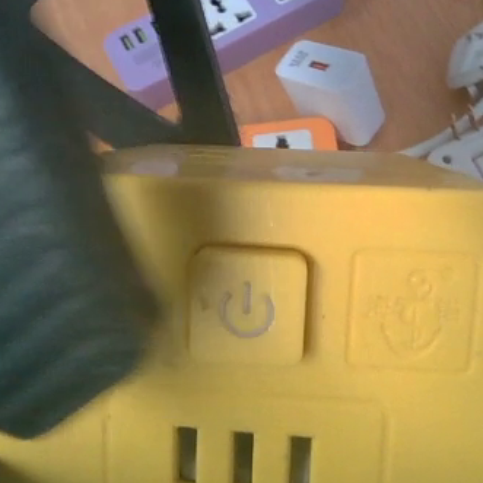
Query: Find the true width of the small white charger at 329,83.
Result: about 4.1 centimeters
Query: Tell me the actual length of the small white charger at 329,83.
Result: about 6.9 centimeters
